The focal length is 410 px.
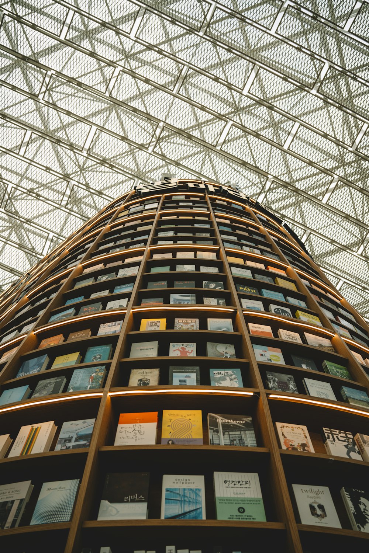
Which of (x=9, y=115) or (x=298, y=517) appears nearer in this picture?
(x=298, y=517)

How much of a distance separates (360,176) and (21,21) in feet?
35.6

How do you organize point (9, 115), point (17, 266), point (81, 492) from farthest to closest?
point (17, 266) → point (9, 115) → point (81, 492)

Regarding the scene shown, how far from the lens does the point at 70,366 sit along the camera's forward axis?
3518 millimetres

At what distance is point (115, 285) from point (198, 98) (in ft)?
30.0

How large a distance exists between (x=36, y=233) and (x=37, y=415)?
13754 millimetres

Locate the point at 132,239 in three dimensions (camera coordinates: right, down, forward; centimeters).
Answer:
(-83, -59, 656)

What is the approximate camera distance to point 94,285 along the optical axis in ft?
16.4

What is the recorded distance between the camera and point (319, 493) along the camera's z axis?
2.68m

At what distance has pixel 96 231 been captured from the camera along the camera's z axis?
25.9 ft

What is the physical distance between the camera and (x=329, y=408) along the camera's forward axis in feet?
10.2

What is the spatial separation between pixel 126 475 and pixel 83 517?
1.61 ft

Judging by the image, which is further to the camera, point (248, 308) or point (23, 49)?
point (23, 49)

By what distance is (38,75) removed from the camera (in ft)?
40.9

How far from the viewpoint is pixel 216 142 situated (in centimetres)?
1295

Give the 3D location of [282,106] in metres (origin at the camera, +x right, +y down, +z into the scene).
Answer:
(2.86, -4.97, 12.06)

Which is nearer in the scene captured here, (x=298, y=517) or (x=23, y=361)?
(x=298, y=517)

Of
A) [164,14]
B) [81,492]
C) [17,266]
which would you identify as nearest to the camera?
[81,492]

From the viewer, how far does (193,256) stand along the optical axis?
5.45 m

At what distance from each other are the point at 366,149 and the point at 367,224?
8.59 ft

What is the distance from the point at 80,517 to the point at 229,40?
39.3ft

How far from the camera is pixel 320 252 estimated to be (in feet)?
49.1

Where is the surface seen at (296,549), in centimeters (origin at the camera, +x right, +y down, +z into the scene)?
(57, 138, 208)
